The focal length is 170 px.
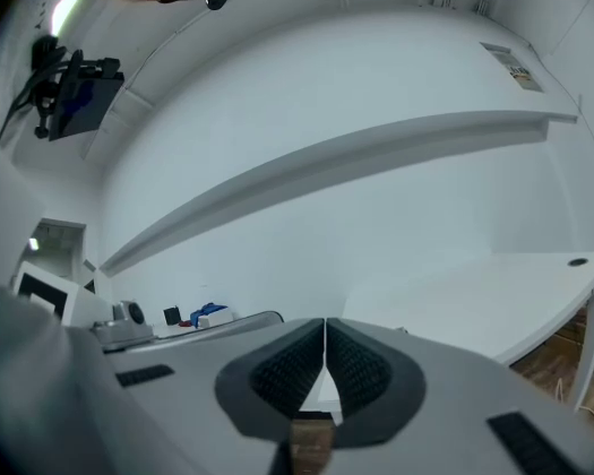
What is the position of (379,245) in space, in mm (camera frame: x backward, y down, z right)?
(-720, 40, 375)

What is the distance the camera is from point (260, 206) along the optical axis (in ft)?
3.04

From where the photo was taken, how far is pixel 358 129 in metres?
0.63

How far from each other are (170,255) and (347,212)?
4.200ft

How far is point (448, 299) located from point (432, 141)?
0.80 meters

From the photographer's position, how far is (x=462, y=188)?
598 millimetres

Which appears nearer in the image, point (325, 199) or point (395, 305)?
point (395, 305)

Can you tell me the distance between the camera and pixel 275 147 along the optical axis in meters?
0.75

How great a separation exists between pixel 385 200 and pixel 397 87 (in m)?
0.58

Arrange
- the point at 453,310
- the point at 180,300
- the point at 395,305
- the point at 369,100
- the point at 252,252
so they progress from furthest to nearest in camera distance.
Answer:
the point at 180,300 → the point at 252,252 → the point at 369,100 → the point at 395,305 → the point at 453,310

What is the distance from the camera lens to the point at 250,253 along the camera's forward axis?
92.7 centimetres

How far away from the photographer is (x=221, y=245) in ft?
3.27

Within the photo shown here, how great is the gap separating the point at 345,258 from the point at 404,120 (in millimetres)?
688

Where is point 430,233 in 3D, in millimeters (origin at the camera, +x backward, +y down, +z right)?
(-646, -17, 612)

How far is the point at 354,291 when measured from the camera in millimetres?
741

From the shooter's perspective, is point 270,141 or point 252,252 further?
point 252,252

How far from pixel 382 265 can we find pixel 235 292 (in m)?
0.80

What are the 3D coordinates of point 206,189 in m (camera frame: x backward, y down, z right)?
(-0.875, -0.257, -0.496)

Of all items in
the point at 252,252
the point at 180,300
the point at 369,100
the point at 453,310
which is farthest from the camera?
the point at 180,300

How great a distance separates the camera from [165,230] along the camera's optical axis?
1192mm

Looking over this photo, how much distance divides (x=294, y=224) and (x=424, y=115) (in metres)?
0.81

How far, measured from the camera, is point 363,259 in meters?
0.74

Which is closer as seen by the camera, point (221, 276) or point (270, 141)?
point (270, 141)
